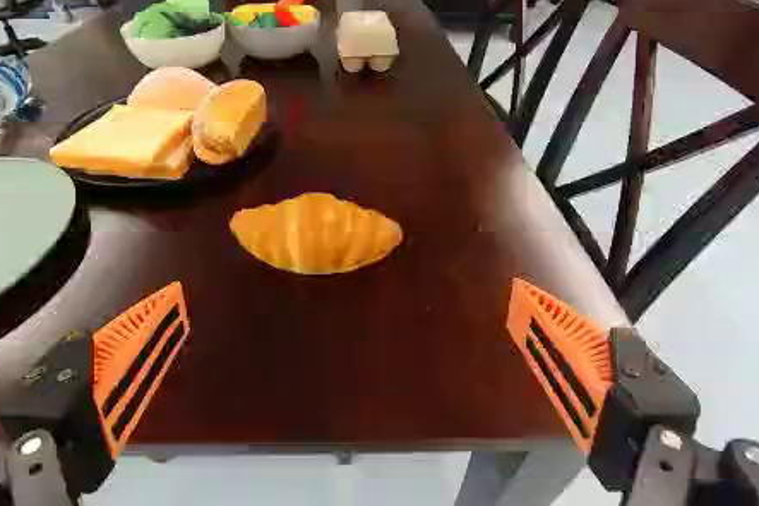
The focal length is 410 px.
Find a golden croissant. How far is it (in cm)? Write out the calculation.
Pixel: (314, 232)
Opposite edges: (233, 233), (401, 233)
Apparent span = 401 - 233 = 168 px
Real span ≈ 13.9 cm
Distance from the camera = focal length * real span / apparent span = 410 * 13.9 / 168 = 33.9 cm
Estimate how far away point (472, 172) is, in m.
0.441
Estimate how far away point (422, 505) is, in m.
0.790
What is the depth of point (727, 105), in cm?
218.4
